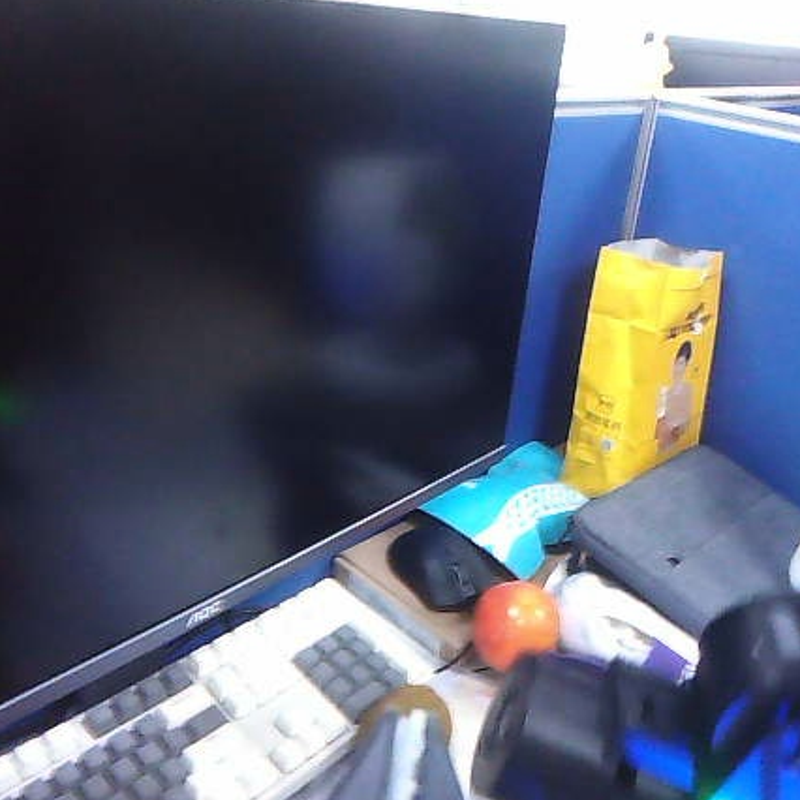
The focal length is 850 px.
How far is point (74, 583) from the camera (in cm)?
44.2
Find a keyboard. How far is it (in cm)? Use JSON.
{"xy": [205, 744], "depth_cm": 60.1}
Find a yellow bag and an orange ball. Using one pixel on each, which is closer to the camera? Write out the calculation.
Yellow bag: at (656, 290), depth ≈ 86.0 cm
Orange ball: at (515, 613), depth ≈ 71.5 cm
Depths: 71.5 < 86.0
Closer: orange ball
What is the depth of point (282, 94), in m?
0.430
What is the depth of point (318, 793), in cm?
62.0
